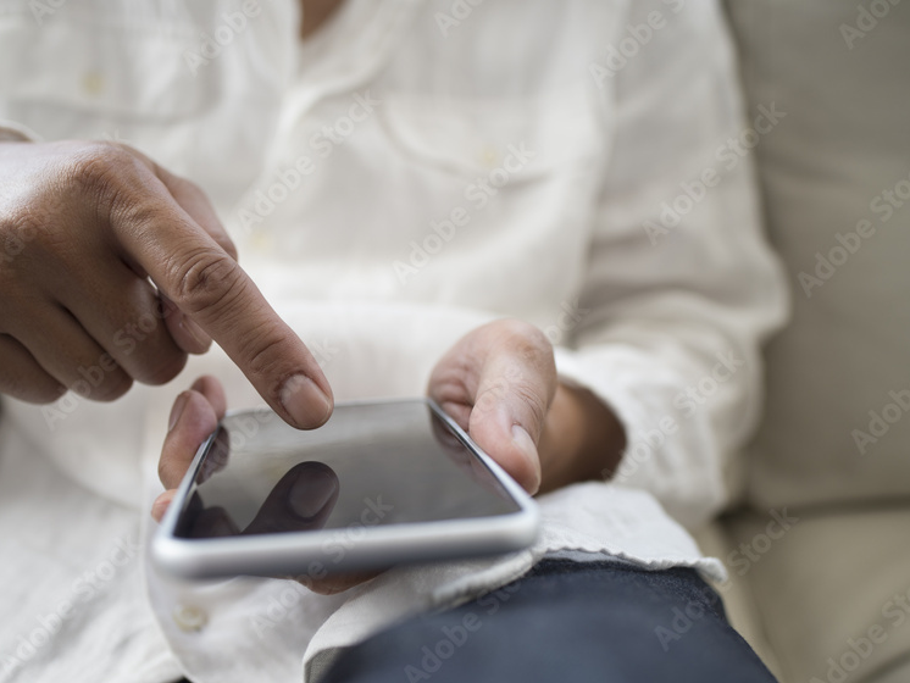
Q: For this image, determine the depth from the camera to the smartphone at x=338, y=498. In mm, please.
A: ~158 mm.
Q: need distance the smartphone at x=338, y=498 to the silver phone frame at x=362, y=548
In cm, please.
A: ~3.1 cm.
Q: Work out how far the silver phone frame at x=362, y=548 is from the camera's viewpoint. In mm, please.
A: ~128 mm.
